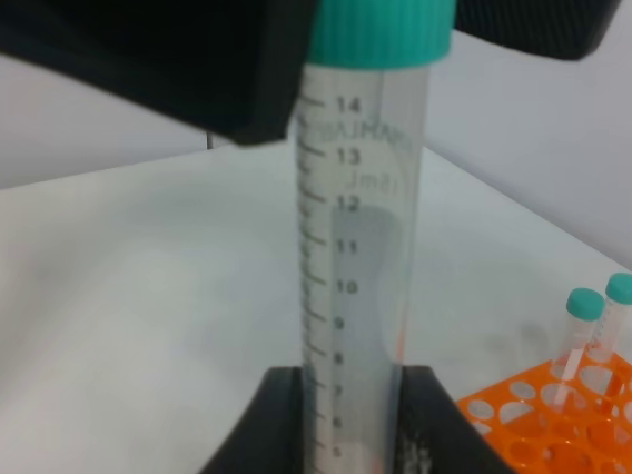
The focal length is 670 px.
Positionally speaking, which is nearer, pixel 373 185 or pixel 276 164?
pixel 373 185

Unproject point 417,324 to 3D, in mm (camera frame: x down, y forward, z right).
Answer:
(75, 570, 87)

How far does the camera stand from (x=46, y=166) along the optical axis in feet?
2.400

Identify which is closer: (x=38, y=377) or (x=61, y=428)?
(x=61, y=428)

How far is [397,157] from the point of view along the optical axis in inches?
3.20

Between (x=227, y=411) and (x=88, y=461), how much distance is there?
1.243 feet

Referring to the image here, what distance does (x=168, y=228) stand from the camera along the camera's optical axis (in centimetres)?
66.5

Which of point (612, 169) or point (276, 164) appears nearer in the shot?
point (612, 169)

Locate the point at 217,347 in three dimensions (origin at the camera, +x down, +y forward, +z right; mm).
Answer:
(87, 526, -77)

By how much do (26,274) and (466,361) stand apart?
380 millimetres

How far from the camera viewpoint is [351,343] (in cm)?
9.2

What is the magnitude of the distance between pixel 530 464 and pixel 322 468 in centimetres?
32.2

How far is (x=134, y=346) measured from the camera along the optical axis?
52.0cm

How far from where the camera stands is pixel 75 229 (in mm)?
650

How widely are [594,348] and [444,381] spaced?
115mm

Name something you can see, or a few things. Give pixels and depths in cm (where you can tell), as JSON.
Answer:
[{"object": "test tube", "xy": [352, 264], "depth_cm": 8.7}, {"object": "teal cap", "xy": [379, 19], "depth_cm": 7.1}, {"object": "rack", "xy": [570, 442]}]

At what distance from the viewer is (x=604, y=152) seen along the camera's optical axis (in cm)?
65.9

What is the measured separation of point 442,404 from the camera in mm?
97
